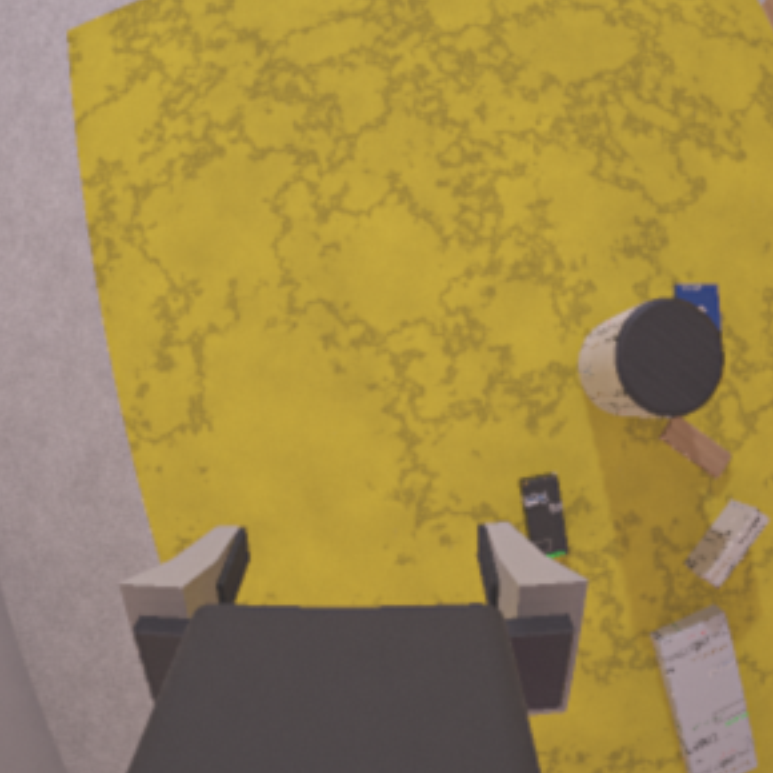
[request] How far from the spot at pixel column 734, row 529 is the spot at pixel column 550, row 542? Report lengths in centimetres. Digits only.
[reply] 14.2
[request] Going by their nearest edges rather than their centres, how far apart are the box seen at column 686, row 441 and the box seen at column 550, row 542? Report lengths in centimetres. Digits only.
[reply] 8.8
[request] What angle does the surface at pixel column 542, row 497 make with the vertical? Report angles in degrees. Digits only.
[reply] 90
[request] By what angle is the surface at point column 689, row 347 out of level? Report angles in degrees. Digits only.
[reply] 0
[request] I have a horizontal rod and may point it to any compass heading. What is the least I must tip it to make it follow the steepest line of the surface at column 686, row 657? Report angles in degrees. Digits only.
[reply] 0
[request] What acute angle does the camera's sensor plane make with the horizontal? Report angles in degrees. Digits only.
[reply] 5
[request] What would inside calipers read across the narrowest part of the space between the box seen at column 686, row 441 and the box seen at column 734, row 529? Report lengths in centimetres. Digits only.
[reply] 2.5
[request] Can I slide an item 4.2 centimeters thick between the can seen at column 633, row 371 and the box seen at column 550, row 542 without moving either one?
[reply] yes
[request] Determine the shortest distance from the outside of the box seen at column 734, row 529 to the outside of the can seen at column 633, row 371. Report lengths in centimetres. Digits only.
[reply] 10.4
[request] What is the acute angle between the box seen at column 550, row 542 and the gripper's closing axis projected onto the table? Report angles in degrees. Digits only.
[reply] 82
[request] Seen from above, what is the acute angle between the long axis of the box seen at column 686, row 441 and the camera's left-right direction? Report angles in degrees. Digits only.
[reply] 34
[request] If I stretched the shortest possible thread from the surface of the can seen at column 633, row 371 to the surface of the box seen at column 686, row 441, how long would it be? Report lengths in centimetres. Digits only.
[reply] 1.7
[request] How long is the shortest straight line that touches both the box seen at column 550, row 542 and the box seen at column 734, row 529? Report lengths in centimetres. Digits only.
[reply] 10.1
